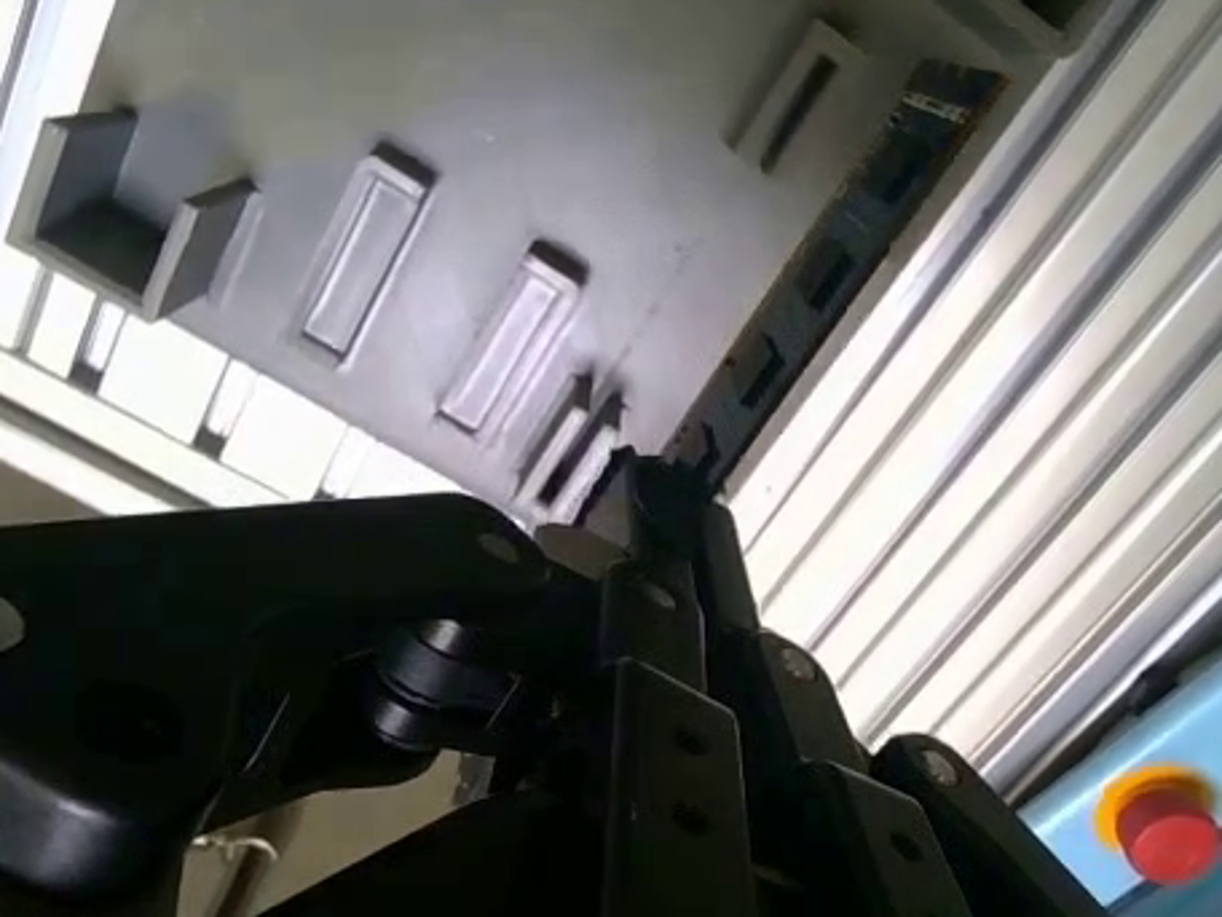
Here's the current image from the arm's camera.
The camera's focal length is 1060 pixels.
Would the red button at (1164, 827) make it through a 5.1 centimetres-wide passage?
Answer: Yes.
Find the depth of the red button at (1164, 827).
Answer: Around 32.3 centimetres.
